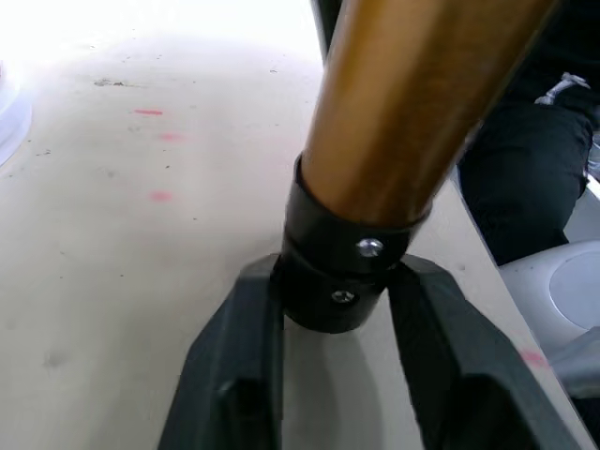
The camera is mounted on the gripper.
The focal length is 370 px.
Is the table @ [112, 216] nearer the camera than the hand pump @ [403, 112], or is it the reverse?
The hand pump

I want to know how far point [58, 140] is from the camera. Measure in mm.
138 mm

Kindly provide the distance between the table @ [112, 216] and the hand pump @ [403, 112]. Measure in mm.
96 mm

